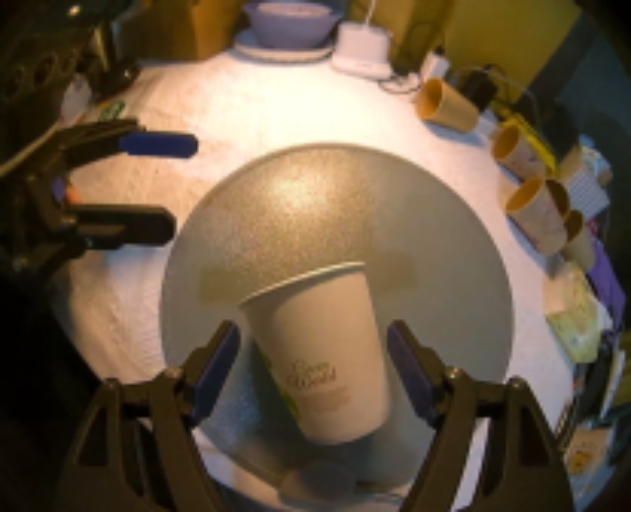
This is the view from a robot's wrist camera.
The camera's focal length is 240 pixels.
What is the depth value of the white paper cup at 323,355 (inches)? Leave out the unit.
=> 3.8
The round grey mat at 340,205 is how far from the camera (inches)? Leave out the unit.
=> 7.8
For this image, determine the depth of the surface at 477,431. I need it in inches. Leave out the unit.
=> 5.4
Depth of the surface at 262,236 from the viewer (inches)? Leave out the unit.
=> 7.1
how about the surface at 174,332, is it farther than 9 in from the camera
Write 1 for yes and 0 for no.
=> 0
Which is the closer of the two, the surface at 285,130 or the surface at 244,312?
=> surface at 244,312
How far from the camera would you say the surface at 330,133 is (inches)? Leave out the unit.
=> 9.3
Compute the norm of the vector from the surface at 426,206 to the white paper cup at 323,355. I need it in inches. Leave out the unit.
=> 7.1
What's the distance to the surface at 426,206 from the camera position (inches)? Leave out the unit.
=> 8.4
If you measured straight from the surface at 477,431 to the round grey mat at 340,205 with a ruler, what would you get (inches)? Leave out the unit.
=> 9.7
